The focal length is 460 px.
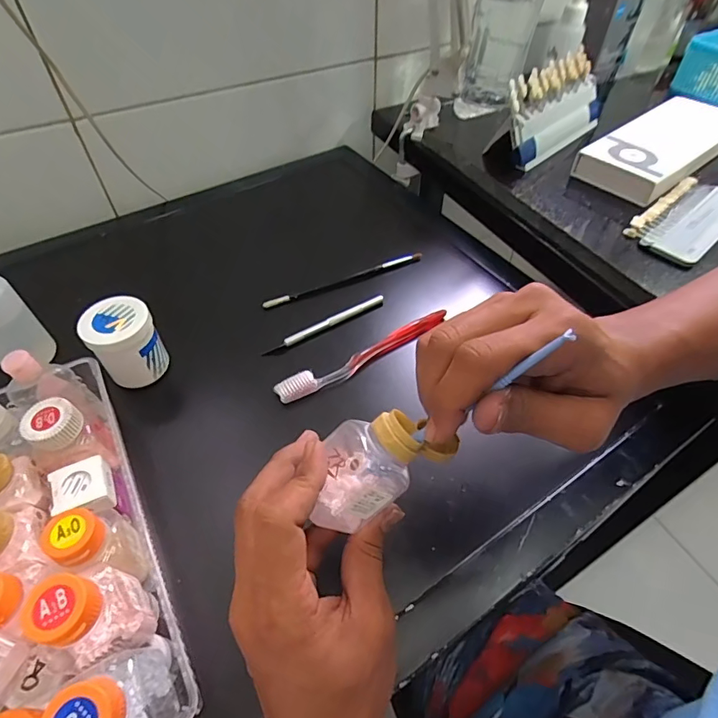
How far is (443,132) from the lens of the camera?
2.017 feet

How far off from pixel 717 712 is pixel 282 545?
0.250m

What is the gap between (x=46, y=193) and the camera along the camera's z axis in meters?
0.564

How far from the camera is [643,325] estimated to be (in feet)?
0.944

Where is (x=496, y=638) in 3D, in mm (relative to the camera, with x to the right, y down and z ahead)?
(127, 257, 422)

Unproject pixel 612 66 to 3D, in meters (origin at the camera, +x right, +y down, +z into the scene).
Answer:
(0.370, -0.426, 0.667)

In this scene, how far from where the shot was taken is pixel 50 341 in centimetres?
43.3

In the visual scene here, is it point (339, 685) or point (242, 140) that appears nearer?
point (339, 685)

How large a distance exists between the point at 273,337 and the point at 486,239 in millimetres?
314

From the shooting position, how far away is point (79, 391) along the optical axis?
0.359 meters

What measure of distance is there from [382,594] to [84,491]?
0.211 m

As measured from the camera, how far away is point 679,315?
11.32 inches

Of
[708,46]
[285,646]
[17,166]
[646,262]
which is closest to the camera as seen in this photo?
[285,646]

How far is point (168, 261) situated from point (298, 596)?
0.508 metres

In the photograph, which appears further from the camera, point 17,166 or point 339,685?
point 17,166

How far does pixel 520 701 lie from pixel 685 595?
1650mm

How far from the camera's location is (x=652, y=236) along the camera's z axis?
429 mm

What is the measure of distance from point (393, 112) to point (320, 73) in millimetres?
121

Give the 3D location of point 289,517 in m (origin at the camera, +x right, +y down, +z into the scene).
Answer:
(-0.033, 0.075, 0.217)

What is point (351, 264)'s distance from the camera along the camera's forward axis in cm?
59.6

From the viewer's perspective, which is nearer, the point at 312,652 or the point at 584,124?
the point at 312,652

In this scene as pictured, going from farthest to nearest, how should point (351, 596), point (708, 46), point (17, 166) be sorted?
1. point (708, 46)
2. point (17, 166)
3. point (351, 596)

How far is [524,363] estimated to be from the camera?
0.208 metres
